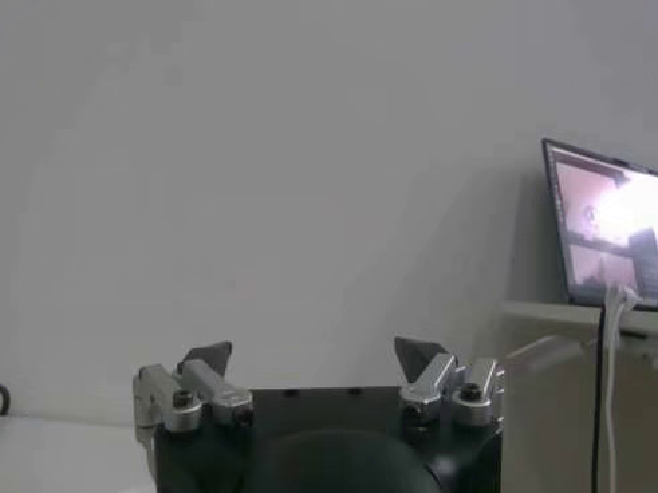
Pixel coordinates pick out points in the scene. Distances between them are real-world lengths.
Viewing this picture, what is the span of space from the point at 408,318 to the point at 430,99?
332 millimetres

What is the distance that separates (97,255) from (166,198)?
0.107 meters

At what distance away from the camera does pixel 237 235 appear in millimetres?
572

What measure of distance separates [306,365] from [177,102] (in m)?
0.381

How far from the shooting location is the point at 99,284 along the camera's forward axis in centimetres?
51.0

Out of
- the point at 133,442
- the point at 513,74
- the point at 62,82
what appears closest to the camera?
the point at 133,442

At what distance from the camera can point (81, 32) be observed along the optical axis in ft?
1.718

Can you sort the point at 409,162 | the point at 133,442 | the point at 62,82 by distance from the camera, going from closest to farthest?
the point at 133,442
the point at 62,82
the point at 409,162

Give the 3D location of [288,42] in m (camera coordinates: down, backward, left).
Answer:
(-0.284, -0.614, 0.057)

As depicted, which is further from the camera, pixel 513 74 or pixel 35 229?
pixel 513 74

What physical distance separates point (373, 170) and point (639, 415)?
0.453 metres

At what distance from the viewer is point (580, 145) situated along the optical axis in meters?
0.784

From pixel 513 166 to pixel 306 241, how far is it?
1.226ft

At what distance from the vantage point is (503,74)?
73.7cm

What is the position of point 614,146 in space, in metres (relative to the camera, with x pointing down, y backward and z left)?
(-0.177, -0.810, -0.505)

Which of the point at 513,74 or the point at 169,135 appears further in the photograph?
the point at 513,74

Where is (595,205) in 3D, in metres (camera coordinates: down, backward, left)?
(-0.061, -0.685, -0.400)

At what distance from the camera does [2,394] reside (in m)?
0.461

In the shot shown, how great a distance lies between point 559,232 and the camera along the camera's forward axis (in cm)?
63.7

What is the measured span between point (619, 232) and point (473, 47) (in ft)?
1.188

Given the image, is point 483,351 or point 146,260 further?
point 483,351

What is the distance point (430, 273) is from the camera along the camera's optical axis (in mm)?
662

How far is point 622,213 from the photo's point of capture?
27.65 inches
